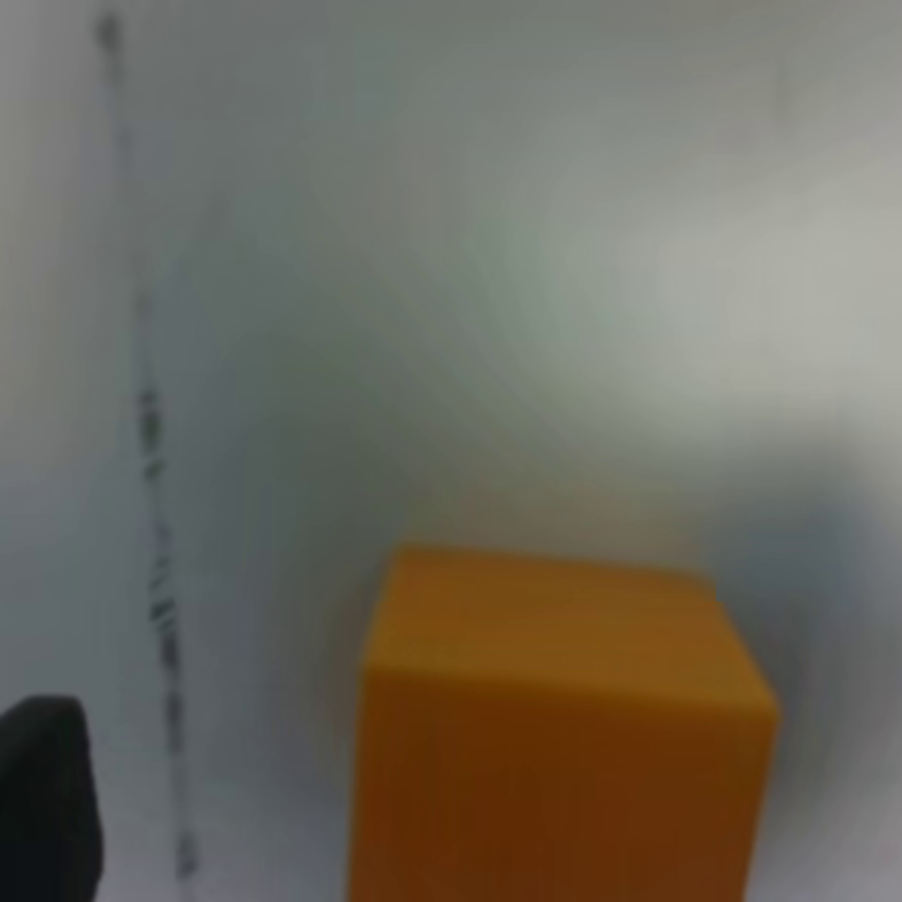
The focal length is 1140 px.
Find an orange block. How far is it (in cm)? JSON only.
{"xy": [570, 722], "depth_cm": 10.9}
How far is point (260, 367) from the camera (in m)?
0.14
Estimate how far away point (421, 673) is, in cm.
10.8
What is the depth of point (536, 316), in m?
0.14
